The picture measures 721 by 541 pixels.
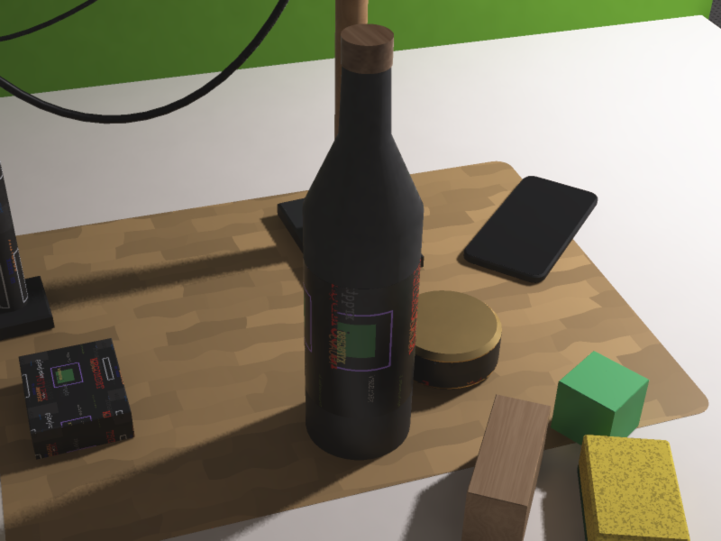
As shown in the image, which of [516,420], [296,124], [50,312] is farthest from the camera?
[296,124]

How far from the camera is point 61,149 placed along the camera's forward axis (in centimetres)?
109.5

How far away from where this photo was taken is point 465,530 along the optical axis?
0.69m

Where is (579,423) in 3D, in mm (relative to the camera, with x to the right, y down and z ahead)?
(154, 108, 763)

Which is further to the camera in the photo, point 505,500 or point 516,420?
point 516,420

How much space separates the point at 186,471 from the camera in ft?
2.45

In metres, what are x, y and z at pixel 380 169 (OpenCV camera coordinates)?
(0.012, -0.060, 0.639)

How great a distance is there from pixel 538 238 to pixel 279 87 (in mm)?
392

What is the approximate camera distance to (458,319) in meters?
0.83

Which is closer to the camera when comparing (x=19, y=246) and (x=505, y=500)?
(x=505, y=500)

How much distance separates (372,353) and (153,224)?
0.36 meters

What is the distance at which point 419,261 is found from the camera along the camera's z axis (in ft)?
2.27

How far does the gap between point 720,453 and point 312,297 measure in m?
0.32

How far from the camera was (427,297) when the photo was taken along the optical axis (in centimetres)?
85.2

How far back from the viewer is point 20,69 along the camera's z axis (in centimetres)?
117.1

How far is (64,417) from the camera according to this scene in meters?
0.75

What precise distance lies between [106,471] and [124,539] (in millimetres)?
63
